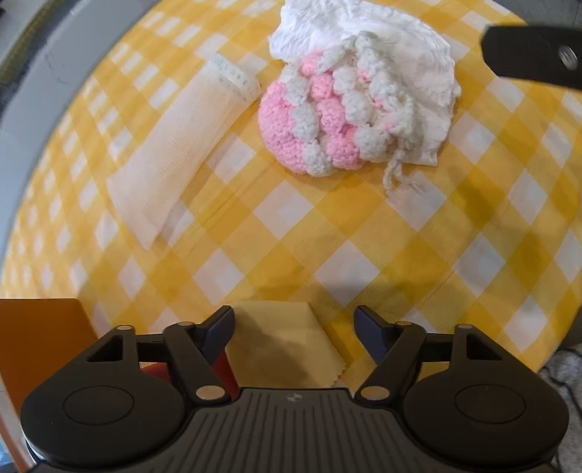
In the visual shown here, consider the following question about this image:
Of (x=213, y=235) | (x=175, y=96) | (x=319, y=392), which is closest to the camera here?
(x=319, y=392)

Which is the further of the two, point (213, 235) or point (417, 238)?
point (213, 235)

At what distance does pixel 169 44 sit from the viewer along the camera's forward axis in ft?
0.759

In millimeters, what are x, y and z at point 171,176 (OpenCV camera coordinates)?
(-88, -44, 190)

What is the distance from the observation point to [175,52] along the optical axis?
22.5cm

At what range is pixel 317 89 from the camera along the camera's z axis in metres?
0.139

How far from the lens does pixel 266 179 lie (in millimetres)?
180

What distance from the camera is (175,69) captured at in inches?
8.62

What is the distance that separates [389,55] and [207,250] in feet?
0.570

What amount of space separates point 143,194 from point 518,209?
26.7cm

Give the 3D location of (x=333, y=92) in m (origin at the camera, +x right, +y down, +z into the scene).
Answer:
(0.023, -0.078, 0.136)

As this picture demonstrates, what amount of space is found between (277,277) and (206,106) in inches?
5.06

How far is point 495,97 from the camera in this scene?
14.6 centimetres

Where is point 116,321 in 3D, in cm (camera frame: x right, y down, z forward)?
(-15.1, 7.2, 20.0)

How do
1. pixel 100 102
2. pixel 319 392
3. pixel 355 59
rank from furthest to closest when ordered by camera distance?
pixel 100 102 → pixel 355 59 → pixel 319 392

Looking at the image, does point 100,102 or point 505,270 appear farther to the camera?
point 100,102

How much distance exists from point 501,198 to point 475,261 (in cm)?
4.6

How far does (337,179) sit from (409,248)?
0.198 ft

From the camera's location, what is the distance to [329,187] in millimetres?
170

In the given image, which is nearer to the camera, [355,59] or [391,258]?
[355,59]

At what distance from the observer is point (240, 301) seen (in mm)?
169

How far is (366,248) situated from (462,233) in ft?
0.200

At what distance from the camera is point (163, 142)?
189mm
